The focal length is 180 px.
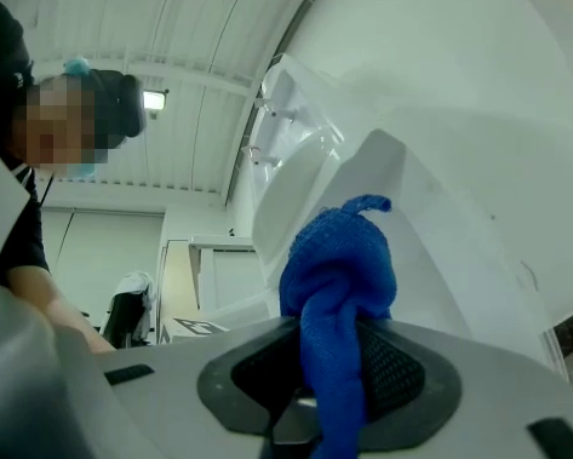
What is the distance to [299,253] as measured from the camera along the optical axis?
9.3 centimetres

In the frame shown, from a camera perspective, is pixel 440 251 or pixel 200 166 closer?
pixel 440 251

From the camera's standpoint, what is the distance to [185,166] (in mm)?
2472

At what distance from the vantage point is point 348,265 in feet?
0.287

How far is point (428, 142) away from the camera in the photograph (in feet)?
1.126

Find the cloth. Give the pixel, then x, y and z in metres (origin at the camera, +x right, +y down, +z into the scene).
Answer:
(337, 287), at (0.025, 0.030, 0.089)

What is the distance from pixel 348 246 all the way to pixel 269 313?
0.270m

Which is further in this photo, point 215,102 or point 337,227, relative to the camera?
point 215,102

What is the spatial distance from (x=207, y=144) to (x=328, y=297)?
2.736 m

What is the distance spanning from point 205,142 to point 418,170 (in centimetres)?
270.0

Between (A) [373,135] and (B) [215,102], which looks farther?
(B) [215,102]

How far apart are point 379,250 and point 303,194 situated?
11.6cm

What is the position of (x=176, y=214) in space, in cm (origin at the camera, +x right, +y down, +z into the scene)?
(-151.9, -19.7, 242.2)

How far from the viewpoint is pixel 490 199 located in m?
0.221

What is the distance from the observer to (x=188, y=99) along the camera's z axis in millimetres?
1804

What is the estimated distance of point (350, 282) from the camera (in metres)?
0.090

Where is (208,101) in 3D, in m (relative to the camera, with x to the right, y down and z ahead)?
(-0.954, -1.464, 1.866)

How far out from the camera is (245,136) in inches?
92.27
